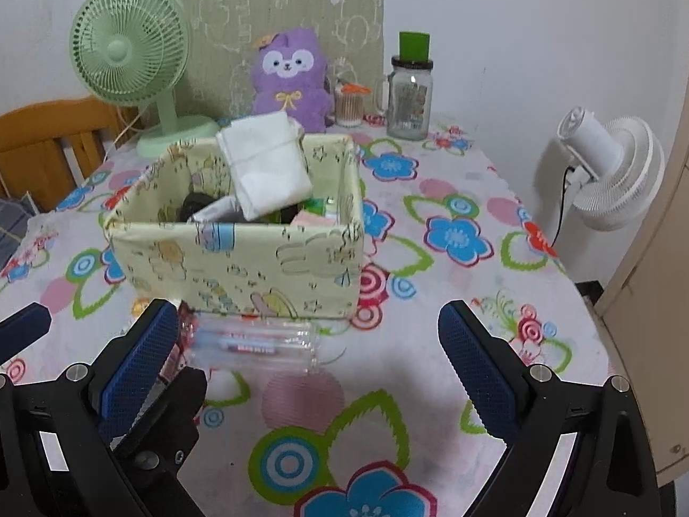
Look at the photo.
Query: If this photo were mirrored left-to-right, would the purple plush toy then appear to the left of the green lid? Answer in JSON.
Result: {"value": "no"}
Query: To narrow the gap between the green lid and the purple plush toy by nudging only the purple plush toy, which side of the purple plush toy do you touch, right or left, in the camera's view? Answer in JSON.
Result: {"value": "left"}
